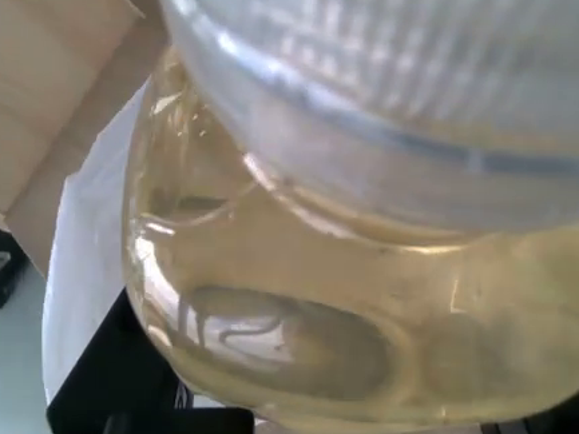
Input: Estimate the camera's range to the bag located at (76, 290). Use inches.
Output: 9.2 inches
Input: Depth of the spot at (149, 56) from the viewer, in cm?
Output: 55.0 centimeters
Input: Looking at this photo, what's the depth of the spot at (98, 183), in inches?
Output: 9.5 inches
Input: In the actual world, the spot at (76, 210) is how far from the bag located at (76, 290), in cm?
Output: 4.4 centimeters
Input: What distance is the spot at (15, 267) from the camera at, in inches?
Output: 70.3 inches
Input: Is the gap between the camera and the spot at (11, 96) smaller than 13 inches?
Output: no
